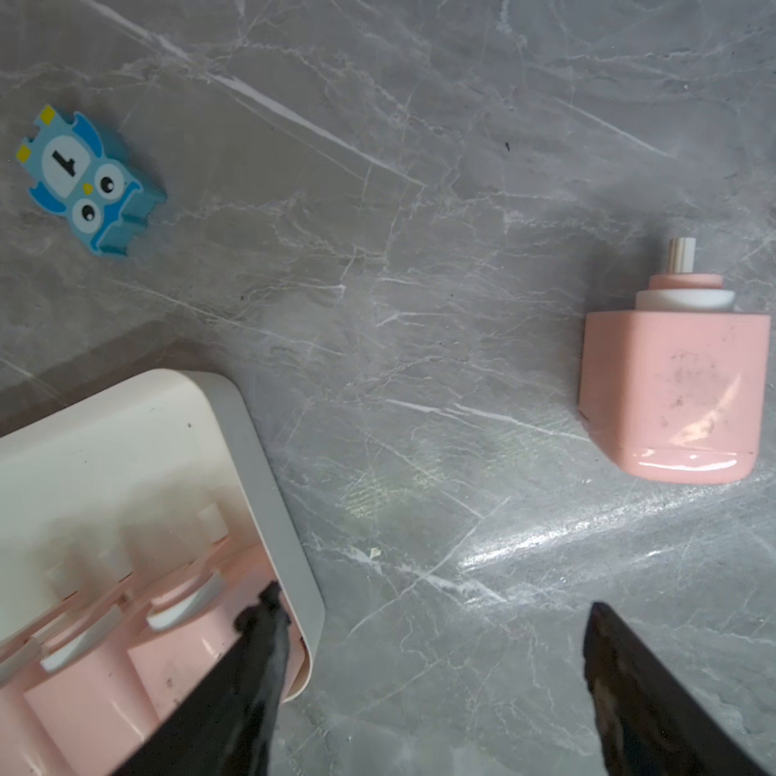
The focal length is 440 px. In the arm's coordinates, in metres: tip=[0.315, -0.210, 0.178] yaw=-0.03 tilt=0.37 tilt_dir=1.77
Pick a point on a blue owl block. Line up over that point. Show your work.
Blue owl block: at (90, 181)
Spot straight below the gripper: (465, 442)
Gap right in the image ~ -0.204 m
Gap up in the image ~ 0.139 m
Image right, in the arm's axes = (cos(yaw), sin(yaw)) = (cos(-0.03), sin(-0.03)) = (1.000, -0.030)
Image up, in the arm's axes = (-sin(yaw), cos(yaw)) = (0.030, 1.000)
Move = gap right * image right + gap up * image up = -0.204 * (1.000, -0.030) + 0.139 * (0.030, 1.000) = (-0.200, 0.145) m
New position = tip + move = (0.315, -0.210) + (-0.200, 0.145) = (0.115, -0.065) m
Distance to move = sqrt((-0.200)**2 + 0.145**2) = 0.247 m
Lined up already (within 0.02 m)? 0.247 >= 0.02, so no
